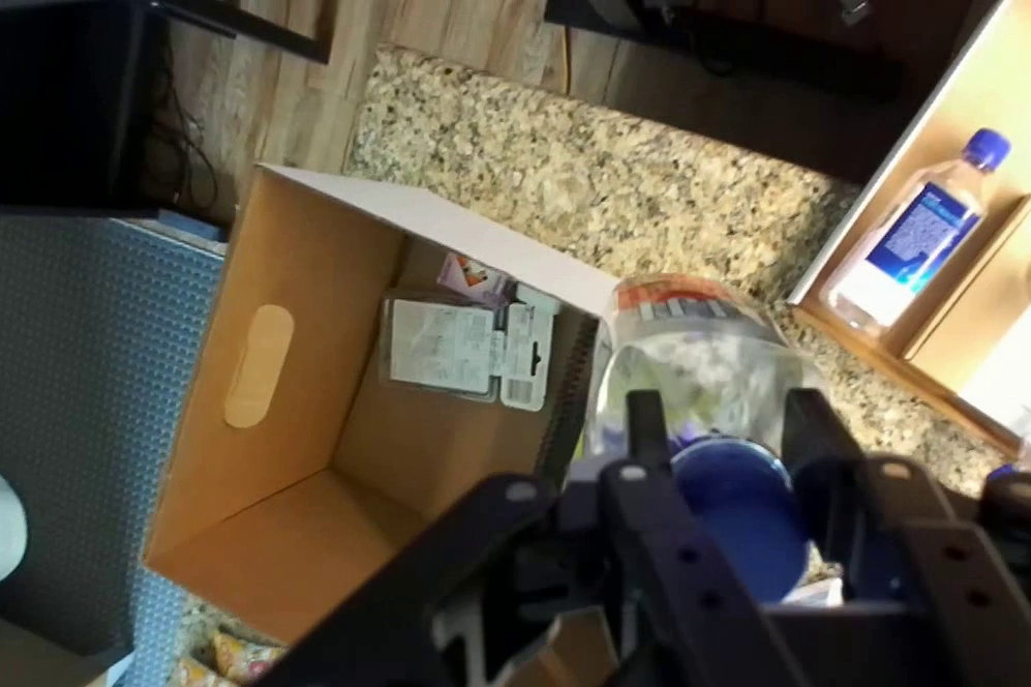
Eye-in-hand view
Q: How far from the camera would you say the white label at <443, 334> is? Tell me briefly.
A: Looks like 73.4 centimeters.
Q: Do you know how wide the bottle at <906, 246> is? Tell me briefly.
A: It's about 6.0 centimeters across.
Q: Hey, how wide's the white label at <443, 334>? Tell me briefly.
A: Probably around 10.2 centimeters.
